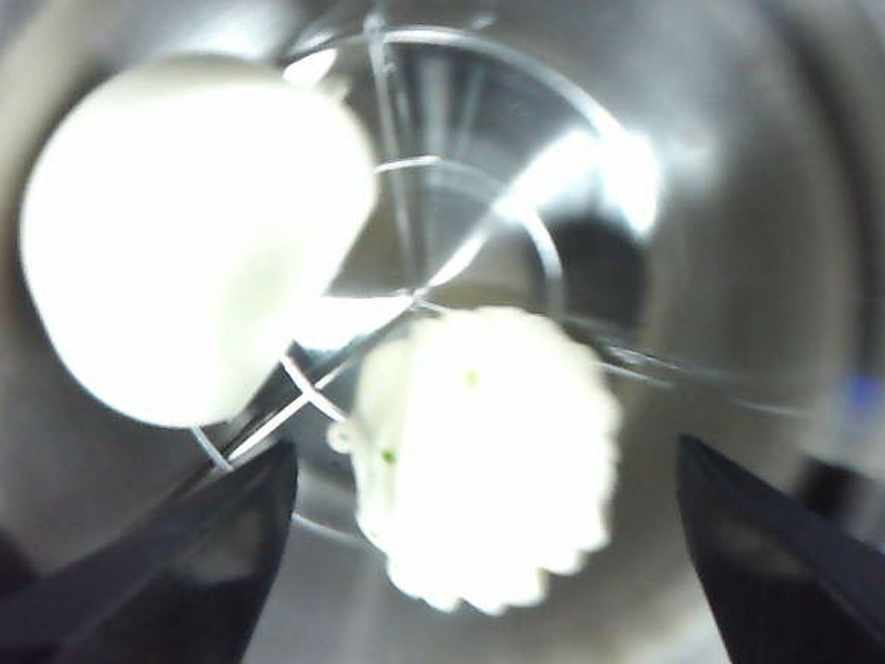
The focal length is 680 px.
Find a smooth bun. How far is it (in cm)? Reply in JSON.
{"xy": [192, 238], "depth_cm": 11.5}
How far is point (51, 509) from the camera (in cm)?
13.7
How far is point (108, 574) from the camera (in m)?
0.08
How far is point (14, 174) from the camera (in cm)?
12.9
